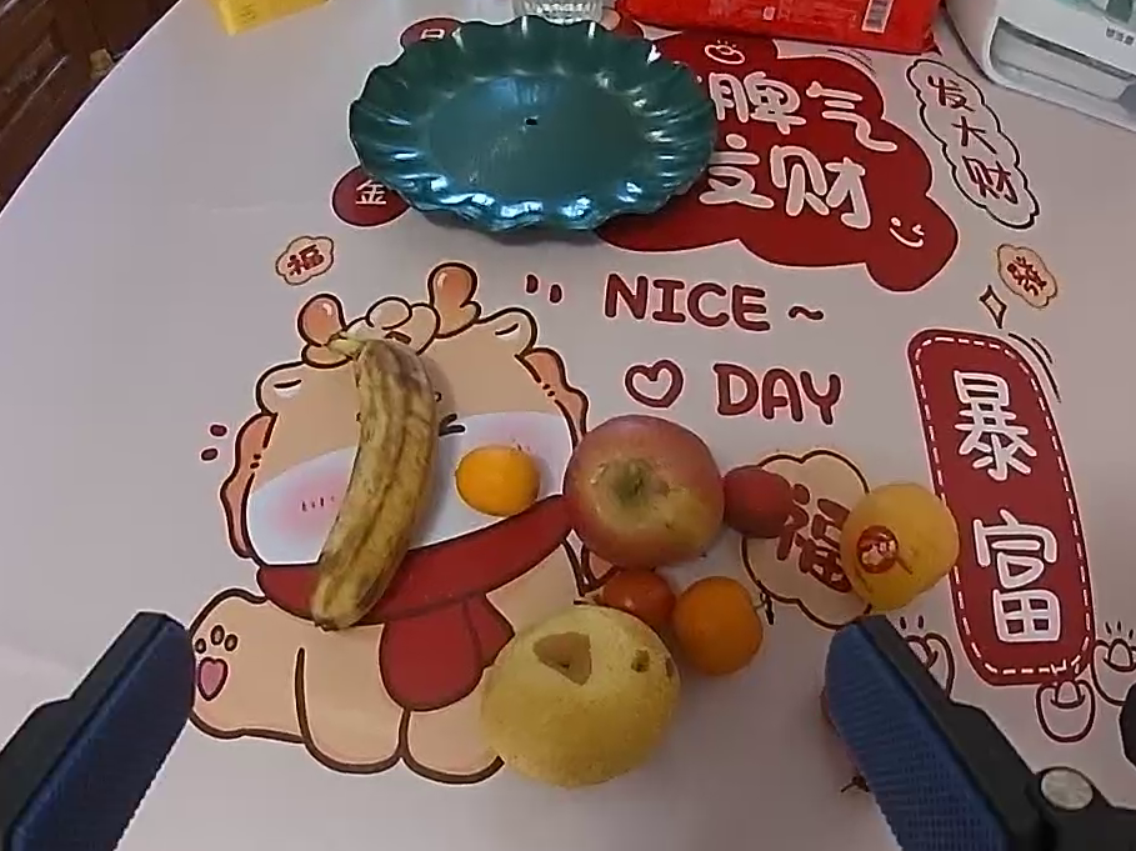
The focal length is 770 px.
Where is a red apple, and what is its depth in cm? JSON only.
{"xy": [640, 490], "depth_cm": 29.7}
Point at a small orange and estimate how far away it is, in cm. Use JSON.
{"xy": [499, 479], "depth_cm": 33.4}
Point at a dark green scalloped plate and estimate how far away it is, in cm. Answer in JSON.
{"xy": [524, 140], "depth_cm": 48.9}
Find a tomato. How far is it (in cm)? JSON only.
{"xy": [636, 596], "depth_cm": 30.3}
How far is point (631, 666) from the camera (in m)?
0.254
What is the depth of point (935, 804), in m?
0.074
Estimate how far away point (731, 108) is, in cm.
52.2
